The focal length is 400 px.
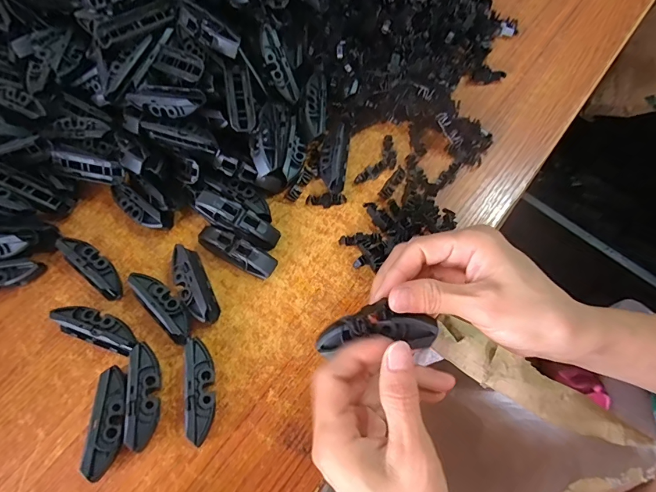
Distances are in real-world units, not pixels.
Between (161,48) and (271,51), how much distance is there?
9.8cm

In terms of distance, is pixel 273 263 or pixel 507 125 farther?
pixel 507 125

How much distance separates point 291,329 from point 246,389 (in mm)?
55

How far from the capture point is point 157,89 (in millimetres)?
351

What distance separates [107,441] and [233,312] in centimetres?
11.9

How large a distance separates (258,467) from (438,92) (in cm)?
34.6

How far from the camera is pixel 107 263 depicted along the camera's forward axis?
330 mm

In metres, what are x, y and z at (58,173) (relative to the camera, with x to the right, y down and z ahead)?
(-0.244, -0.066, 0.361)

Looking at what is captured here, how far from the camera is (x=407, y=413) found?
19.5 centimetres

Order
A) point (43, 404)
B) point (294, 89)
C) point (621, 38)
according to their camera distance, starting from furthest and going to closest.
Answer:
1. point (621, 38)
2. point (294, 89)
3. point (43, 404)

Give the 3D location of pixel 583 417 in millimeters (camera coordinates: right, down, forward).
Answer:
(205, 137, 320)

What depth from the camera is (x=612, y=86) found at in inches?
28.11

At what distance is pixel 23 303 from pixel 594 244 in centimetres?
75.1

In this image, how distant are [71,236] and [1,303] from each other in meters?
0.076

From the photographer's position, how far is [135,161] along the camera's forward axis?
33.3cm

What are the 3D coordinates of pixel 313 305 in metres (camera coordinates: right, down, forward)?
(-0.011, 0.048, 0.320)

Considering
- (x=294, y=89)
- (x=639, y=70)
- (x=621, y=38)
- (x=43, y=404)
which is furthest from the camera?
(x=639, y=70)

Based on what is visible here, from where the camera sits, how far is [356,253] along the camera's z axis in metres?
0.339

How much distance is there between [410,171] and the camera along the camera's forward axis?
365 mm

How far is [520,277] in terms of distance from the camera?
0.220m

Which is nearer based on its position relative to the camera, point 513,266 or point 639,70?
point 513,266

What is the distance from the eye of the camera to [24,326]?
1.062 ft
